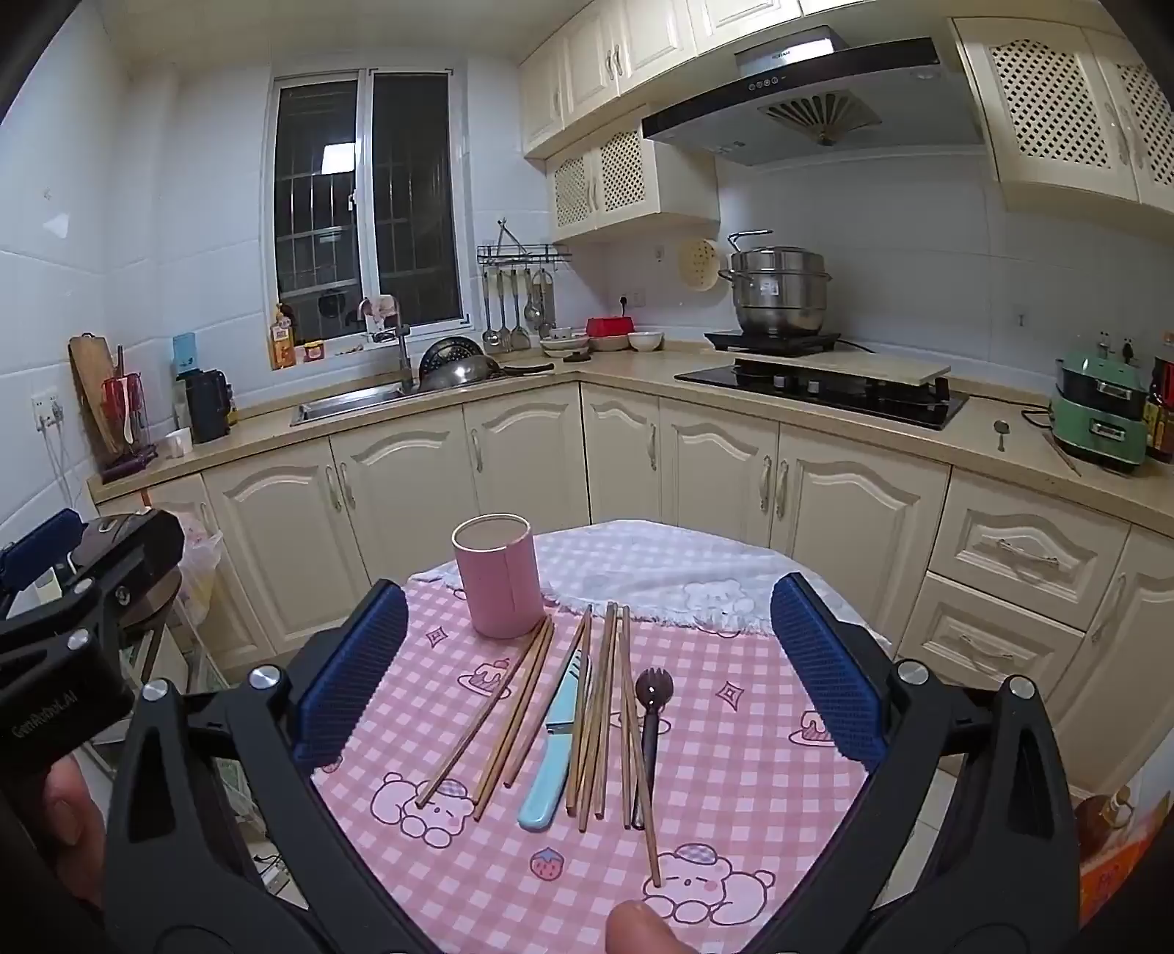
Not the length, the width: how wide is the pink cylindrical holder seen at column 507, row 577 (cm)? Use a full sentence.
Answer:
In reality, the pink cylindrical holder seen at column 507, row 577 is 7.5 centimeters wide.
camera to the pink checked cloth seen at column 752, row 793 distance pls
Answer in cm. Use a full sentence.
Answer:
By my estimate, the pink checked cloth seen at column 752, row 793 is 24.0 centimeters from the camera.
Which of the light-blue-handled knife seen at column 536, row 813 and the pink cylindrical holder seen at column 507, row 577 is the camera farther from? Use a full sentence.
Answer:
Of the light-blue-handled knife seen at column 536, row 813 and the pink cylindrical holder seen at column 507, row 577, the camera is farther from the pink cylindrical holder.
